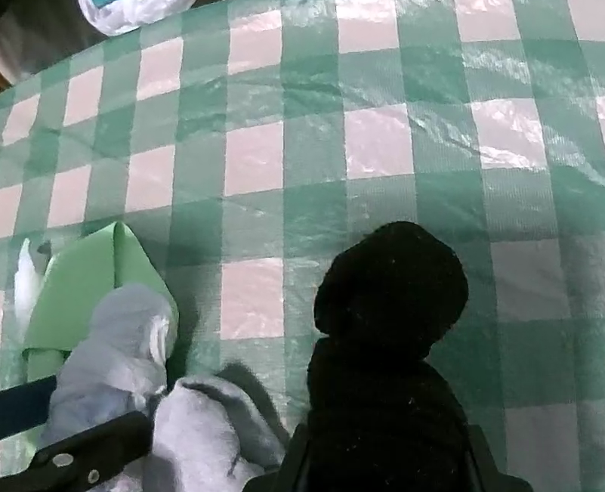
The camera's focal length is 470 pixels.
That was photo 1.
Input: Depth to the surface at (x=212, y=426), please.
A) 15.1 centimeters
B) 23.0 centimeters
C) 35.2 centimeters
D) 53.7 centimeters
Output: A
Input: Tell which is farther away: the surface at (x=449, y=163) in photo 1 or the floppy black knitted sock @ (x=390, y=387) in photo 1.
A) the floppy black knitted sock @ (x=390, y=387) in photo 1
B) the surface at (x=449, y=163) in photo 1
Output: B
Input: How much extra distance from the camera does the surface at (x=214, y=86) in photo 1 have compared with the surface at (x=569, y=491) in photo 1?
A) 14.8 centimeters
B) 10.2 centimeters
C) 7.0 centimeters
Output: B
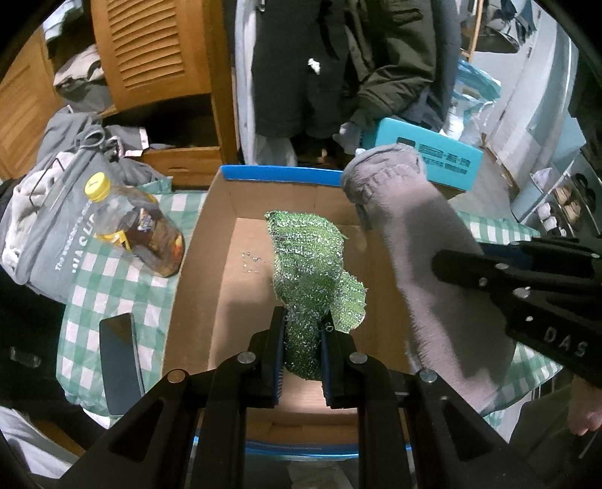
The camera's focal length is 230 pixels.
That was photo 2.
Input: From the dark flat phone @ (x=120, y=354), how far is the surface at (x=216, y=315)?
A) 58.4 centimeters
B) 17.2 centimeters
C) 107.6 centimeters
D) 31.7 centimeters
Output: B
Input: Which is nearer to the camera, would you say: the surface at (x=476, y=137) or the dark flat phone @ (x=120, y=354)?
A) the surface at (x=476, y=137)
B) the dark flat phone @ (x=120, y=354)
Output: B
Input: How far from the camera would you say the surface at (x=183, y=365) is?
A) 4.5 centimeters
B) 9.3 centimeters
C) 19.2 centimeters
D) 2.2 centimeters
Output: C
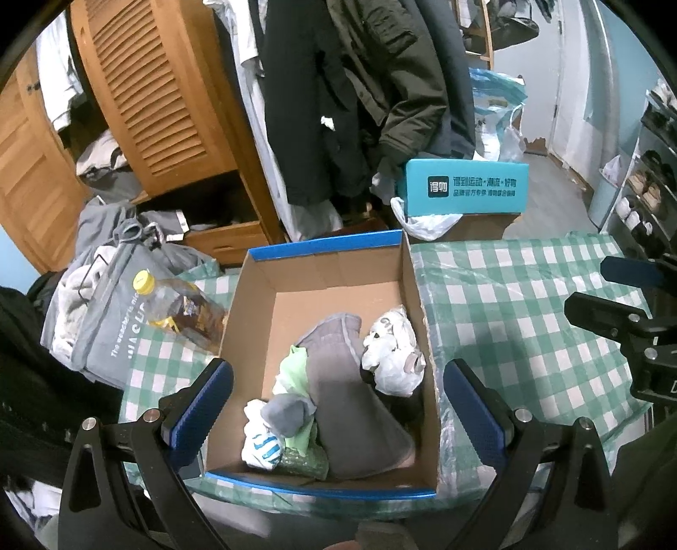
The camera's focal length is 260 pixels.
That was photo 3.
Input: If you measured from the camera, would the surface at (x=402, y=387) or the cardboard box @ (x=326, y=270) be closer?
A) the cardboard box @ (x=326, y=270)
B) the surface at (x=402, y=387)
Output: B
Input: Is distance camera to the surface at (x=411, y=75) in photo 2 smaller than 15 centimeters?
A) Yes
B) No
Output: B
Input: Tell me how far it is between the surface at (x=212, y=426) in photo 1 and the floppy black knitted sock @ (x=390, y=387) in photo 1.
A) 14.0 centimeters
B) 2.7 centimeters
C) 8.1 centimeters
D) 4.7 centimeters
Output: C
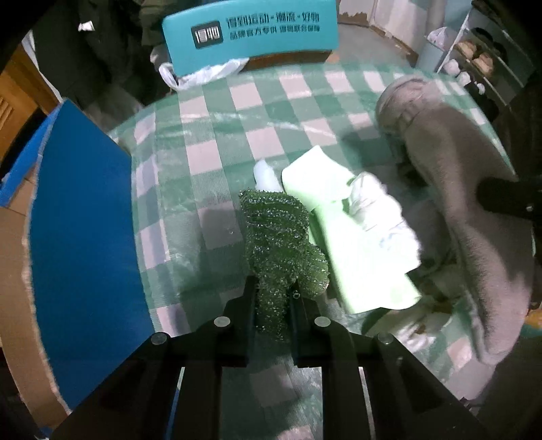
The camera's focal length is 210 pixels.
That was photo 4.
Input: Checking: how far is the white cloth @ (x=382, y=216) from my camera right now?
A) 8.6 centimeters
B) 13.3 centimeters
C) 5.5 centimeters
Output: B
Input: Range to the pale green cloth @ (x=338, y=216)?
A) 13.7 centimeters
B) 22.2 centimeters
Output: A
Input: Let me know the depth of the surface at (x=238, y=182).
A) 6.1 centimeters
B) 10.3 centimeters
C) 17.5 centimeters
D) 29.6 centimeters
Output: C
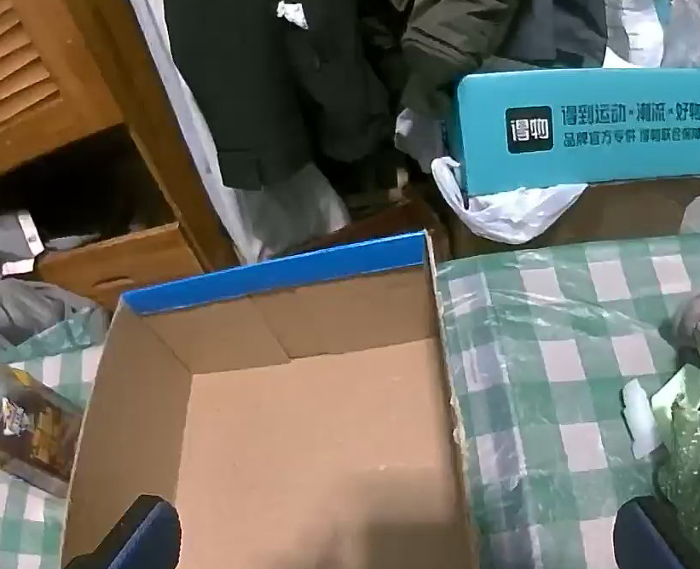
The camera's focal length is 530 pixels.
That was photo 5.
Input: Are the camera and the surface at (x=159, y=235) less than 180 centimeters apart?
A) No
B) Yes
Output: B
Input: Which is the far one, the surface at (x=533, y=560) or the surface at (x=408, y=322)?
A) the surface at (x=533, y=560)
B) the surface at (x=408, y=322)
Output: B
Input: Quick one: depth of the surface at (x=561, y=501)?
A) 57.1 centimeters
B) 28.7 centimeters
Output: B
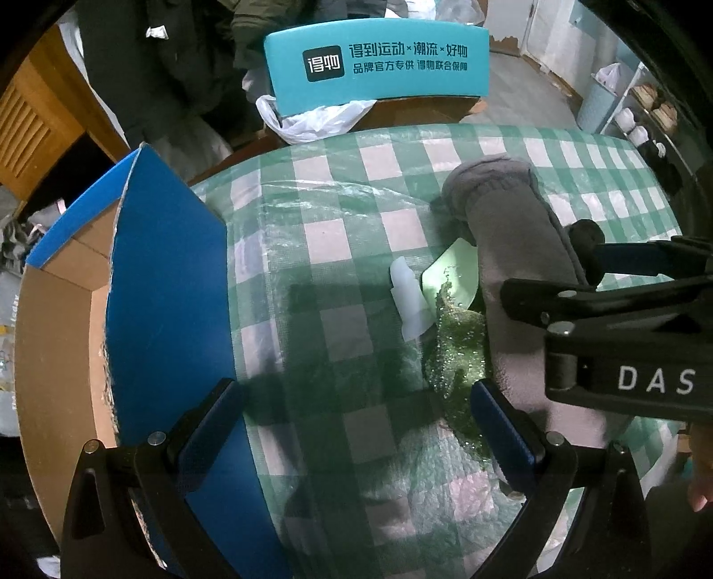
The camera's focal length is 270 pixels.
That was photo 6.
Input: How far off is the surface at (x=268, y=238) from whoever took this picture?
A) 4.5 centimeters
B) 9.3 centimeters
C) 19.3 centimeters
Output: C
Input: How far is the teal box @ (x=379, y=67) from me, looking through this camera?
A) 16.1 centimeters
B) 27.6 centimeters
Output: B
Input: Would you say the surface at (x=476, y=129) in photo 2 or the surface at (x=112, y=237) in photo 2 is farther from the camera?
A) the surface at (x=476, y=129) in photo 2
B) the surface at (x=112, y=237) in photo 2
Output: A
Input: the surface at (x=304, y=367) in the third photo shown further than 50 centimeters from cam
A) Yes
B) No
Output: B
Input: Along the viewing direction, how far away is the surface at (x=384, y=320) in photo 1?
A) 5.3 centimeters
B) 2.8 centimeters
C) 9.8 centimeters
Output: C
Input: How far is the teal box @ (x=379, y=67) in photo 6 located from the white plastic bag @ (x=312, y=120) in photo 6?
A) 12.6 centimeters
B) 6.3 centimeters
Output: A
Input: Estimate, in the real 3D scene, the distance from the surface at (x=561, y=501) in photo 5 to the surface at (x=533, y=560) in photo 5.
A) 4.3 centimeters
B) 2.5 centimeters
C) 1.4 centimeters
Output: A
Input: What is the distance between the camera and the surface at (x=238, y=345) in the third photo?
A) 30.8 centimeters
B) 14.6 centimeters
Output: A
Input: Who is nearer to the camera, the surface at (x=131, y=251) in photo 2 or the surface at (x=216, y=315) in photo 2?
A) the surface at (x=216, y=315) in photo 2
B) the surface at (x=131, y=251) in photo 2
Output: B
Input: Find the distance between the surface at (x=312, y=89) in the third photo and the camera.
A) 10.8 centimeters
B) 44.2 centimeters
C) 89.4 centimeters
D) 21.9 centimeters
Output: B
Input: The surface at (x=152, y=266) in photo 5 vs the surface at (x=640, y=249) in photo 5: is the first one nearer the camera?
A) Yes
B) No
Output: B
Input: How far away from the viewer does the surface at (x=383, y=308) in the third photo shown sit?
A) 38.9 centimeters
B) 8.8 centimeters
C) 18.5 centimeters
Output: A
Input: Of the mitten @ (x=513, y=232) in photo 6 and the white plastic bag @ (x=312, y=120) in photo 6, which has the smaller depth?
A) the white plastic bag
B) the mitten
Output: B
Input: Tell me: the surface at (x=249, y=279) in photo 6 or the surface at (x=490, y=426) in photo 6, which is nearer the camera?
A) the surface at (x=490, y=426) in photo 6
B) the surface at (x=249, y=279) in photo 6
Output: A
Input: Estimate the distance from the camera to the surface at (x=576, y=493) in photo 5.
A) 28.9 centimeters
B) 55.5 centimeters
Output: A
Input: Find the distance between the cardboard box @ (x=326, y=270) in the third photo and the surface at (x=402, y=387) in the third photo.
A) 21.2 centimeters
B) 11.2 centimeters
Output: A
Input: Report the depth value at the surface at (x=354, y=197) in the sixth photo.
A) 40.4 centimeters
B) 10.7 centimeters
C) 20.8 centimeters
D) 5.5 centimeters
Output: C
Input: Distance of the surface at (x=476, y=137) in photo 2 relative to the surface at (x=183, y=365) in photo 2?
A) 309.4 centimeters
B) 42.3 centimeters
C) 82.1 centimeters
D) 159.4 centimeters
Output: C
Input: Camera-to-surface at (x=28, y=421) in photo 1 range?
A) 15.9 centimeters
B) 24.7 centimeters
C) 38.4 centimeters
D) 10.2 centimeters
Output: A
